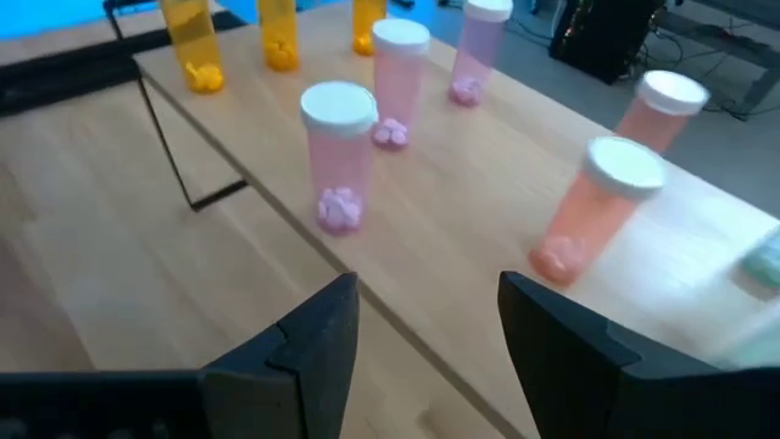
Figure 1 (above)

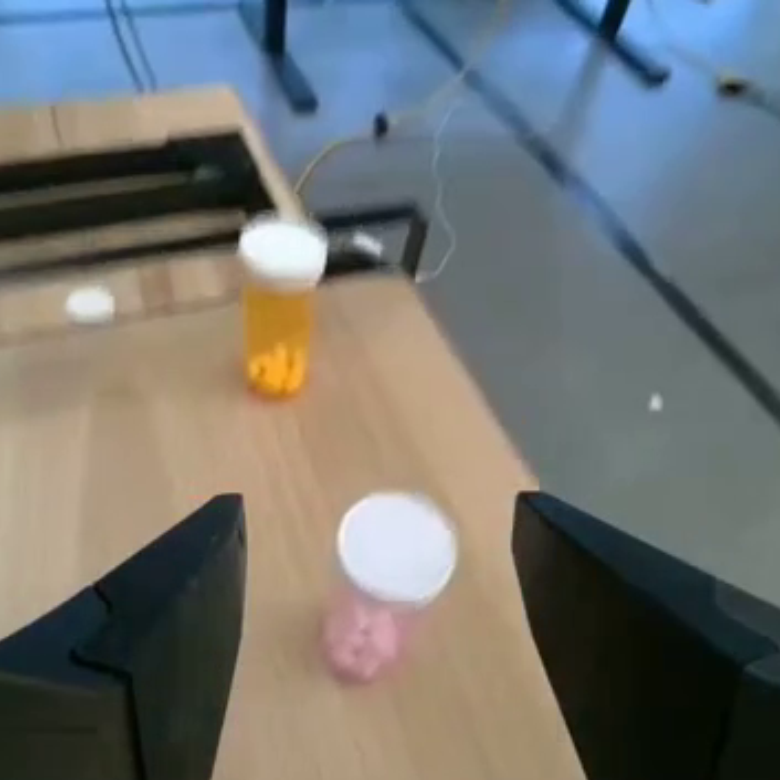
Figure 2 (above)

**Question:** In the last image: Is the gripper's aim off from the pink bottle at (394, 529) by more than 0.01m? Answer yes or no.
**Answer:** Yes.

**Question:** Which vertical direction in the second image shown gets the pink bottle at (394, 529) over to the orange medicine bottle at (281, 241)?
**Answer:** up

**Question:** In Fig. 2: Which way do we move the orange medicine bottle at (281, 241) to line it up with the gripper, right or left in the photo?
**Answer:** right

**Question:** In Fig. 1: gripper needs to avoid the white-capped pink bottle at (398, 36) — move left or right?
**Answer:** right

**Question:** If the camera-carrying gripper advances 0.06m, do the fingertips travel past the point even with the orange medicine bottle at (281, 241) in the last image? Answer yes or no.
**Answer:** No.

